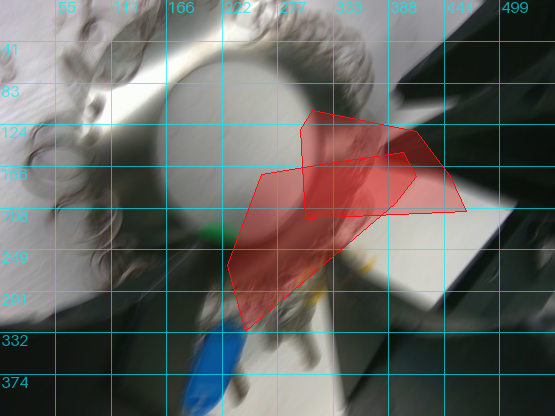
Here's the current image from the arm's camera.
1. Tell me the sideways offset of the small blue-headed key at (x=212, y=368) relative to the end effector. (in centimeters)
2.6 cm to the left
